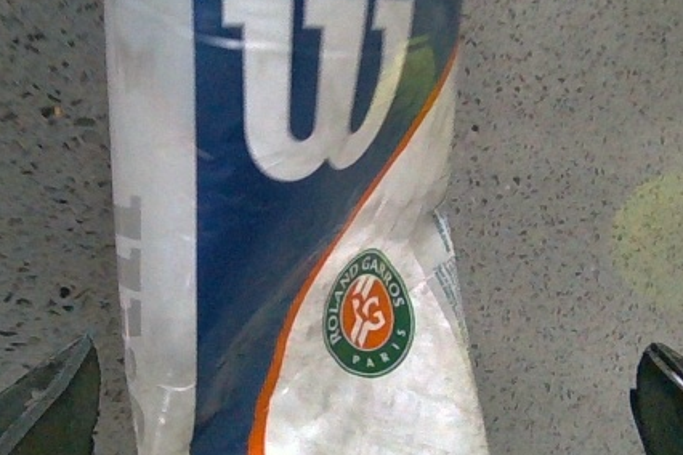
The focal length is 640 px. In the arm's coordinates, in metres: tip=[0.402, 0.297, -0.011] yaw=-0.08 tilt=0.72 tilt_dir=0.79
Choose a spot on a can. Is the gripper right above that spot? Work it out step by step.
Can: at (342, 319)
Where the gripper would land: (286, 334)
Gap right in the picture ≈ 0.015 m
Gap up in the picture ≈ 0.001 m
Picture right, in the arm's axes = (cos(yaw), sin(yaw)) = (cos(-0.08), sin(-0.08)) = (0.997, -0.080)
Picture up, in the arm's axes = (-sin(yaw), cos(yaw)) = (0.080, 0.997)
Move = gap right × picture right + gap up × picture up = 0.015 × (0.997, -0.080) + 0.001 × (0.080, 0.997) = (0.015, 0.000) m
Goal = tip + move = (0.402, 0.297) + (0.015, 0.000) = (0.417, 0.297) m
Length of the move = √(0.015² + 0.000²) = 0.015 m
Lined up (within 0.02 m)? 0.015 < 0.02, so yes
